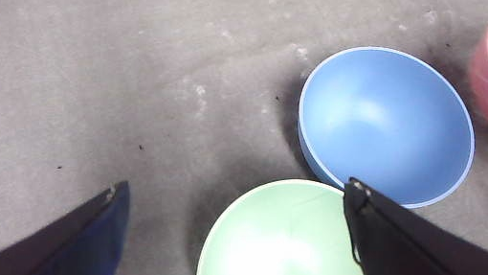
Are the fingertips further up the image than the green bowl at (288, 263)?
yes
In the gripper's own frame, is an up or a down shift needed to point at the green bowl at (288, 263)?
down
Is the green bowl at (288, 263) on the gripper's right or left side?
right
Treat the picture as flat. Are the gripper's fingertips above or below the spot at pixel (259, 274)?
above
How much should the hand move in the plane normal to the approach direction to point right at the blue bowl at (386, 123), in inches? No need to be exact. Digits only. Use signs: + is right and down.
(+6, +4)
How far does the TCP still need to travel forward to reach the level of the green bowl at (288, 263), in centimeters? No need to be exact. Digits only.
19
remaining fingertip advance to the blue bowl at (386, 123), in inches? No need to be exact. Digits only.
12
